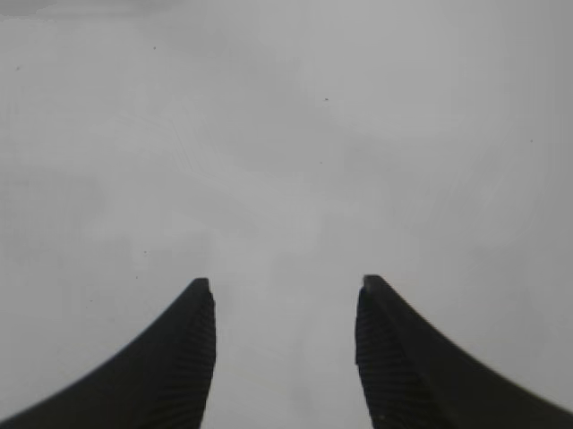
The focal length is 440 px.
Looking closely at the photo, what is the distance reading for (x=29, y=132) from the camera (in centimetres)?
24.2

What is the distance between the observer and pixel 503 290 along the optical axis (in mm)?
307

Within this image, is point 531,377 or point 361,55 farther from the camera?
point 531,377

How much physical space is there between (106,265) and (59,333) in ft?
0.171

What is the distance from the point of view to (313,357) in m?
0.298

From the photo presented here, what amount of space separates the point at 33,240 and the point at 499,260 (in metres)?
0.294

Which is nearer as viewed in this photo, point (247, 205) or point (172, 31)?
point (172, 31)

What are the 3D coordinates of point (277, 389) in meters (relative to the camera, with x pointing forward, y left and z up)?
(0.300, 0.007, -0.130)

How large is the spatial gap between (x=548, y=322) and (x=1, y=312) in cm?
36.1

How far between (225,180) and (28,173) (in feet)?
0.354

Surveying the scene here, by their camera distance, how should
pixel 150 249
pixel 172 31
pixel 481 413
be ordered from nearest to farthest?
pixel 481 413, pixel 172 31, pixel 150 249

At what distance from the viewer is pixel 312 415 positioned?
1.013ft

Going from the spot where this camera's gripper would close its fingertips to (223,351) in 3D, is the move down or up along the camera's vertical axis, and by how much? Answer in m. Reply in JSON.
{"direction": "down", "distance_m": 0.075}

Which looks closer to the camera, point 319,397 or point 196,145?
point 196,145

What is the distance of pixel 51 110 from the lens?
0.241 m

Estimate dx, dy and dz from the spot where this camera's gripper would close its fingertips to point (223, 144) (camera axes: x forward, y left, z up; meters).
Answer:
(0.137, 0.037, 0.057)

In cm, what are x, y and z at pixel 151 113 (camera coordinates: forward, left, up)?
(24.8, 7.7, 4.8)

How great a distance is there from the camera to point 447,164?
28.0 cm

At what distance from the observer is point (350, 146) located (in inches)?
10.58

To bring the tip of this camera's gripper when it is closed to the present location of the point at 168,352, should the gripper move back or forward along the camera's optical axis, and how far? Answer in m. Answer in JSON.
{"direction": "back", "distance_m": 0.041}

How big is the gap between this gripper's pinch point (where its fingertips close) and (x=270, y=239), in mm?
154

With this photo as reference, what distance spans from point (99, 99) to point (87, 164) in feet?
0.123

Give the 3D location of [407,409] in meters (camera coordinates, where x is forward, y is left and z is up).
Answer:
(0.079, -0.021, -0.038)

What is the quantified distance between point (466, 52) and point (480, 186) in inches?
3.33

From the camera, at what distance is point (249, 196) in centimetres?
26.7

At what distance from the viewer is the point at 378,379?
10.0 centimetres

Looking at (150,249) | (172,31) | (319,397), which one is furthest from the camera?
(319,397)
